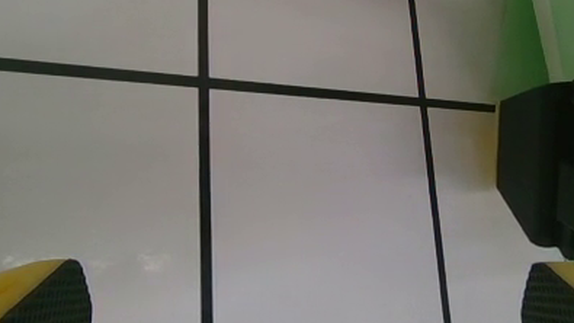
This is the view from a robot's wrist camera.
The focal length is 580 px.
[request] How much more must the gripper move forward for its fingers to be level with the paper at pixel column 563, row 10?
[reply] Roughly 8.8 in
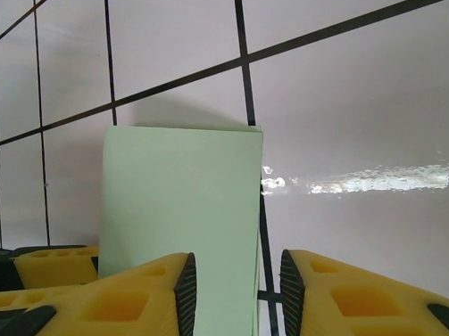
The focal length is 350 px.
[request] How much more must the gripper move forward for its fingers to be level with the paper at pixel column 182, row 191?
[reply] Roughly 2.6 in
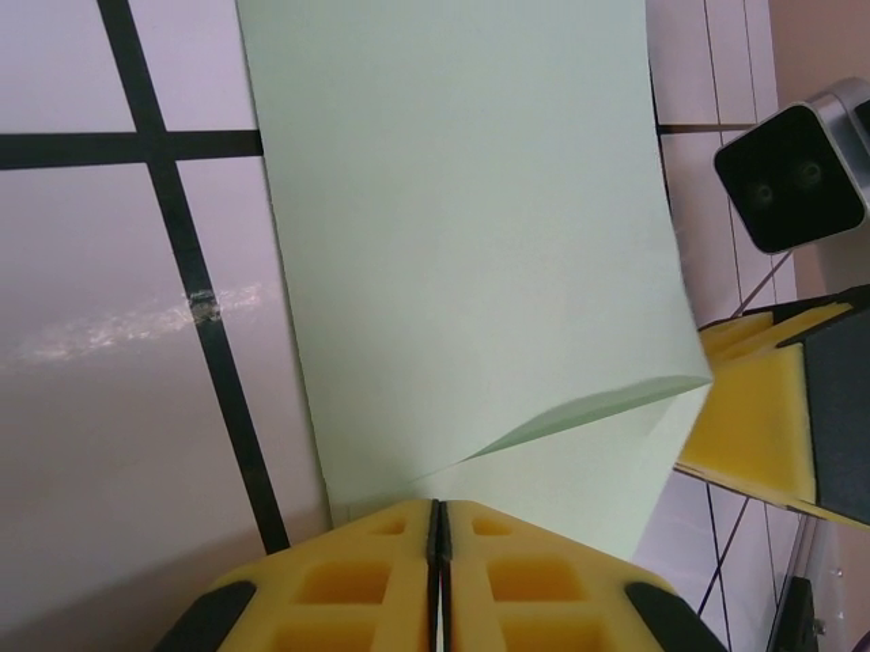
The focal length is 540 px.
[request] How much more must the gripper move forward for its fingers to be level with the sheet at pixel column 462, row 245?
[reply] Roughly 1.6 in
